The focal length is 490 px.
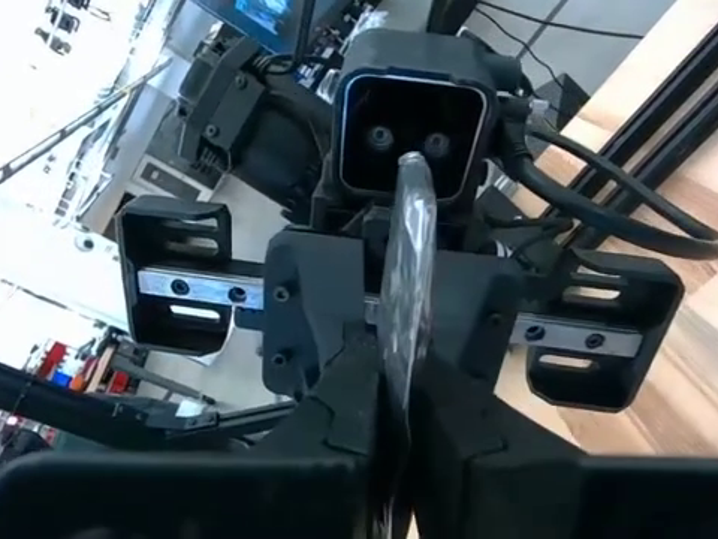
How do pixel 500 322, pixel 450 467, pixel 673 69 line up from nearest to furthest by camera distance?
pixel 450 467, pixel 500 322, pixel 673 69

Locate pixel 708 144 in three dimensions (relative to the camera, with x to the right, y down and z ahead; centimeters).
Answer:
(29.6, -10.6, 42.0)

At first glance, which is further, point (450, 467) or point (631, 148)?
point (631, 148)

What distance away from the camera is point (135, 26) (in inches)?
156.89

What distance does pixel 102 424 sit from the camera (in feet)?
1.62

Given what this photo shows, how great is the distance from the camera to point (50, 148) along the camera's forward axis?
3912 mm

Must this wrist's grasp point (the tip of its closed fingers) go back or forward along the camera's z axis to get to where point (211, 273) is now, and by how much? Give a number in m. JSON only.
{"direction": "forward", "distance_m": 0.058}

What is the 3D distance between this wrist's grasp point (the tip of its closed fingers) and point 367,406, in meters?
0.04

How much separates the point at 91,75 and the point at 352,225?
466.6cm

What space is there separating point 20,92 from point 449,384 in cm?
466.3

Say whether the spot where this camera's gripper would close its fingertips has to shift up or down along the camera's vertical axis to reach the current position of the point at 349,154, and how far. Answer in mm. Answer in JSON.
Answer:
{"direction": "up", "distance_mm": 58}

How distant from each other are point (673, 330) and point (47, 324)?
462.1cm

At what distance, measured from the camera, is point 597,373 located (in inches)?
6.94

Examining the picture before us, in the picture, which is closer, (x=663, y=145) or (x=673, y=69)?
(x=663, y=145)

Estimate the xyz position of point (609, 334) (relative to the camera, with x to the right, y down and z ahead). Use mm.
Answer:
(83, 22, 164)

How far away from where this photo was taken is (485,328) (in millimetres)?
150

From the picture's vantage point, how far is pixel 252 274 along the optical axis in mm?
167

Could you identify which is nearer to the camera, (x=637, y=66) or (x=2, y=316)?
(x=637, y=66)

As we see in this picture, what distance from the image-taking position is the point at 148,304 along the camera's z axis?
175mm

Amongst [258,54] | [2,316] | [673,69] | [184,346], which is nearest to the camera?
[184,346]

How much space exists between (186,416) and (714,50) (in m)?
0.62

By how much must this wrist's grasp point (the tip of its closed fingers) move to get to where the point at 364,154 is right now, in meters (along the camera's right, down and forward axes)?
(-0.005, -0.058, 0.056)

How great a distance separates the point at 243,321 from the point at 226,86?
0.12m

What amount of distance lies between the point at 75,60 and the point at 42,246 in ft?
5.07

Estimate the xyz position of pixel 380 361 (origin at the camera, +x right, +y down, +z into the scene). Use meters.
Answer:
(0.004, 0.017, 0.089)

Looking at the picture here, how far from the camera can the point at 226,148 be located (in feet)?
0.73

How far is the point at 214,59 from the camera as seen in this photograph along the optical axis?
22.1 cm
